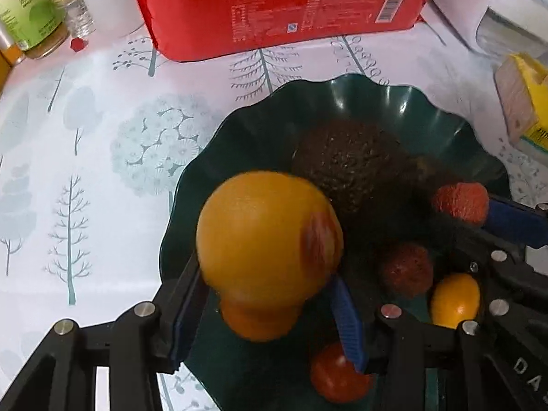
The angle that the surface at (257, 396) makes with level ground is 30 deg.
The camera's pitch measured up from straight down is 19 deg.
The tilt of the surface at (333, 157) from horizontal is 31 deg.
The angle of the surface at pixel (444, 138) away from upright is 65 deg.
